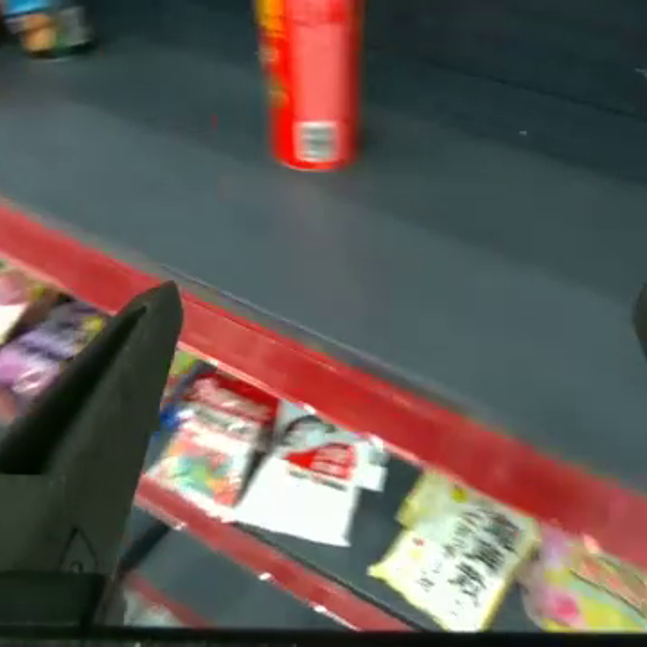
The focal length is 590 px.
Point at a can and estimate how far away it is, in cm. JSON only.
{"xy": [311, 27], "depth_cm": 40.3}
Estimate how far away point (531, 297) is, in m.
0.396
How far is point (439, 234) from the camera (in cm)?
43.8
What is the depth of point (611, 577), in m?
0.550
